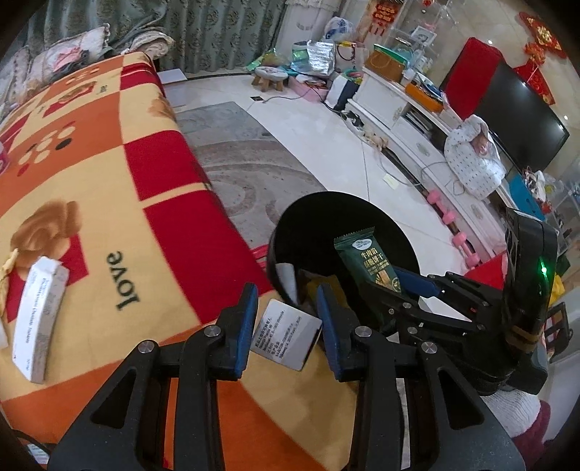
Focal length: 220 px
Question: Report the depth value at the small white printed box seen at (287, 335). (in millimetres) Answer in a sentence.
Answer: From where the picture was taken, the small white printed box seen at (287, 335) is about 105 mm away.

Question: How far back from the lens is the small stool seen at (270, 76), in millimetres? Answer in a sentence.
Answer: From the viewpoint of this photo, the small stool seen at (270, 76) is 1531 mm away.

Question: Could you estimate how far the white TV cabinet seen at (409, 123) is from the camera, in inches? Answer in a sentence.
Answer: The estimated depth of the white TV cabinet seen at (409, 123) from the camera is 51 in.

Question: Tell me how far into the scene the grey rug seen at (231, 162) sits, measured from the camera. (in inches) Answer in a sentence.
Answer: From where the picture was taken, the grey rug seen at (231, 162) is about 44 in away.

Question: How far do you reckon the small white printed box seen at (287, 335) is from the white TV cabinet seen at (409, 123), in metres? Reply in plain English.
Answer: Straight-line distance, the small white printed box seen at (287, 335) to the white TV cabinet seen at (409, 123): 1.71 m.

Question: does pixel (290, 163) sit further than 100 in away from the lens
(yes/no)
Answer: no

